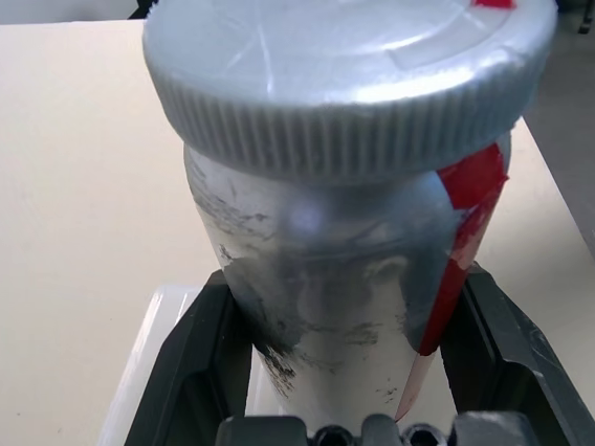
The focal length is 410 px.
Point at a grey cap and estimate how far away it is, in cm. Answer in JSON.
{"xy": [312, 89], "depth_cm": 5.4}
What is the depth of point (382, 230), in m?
0.068
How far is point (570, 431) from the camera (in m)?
0.073
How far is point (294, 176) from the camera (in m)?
0.061
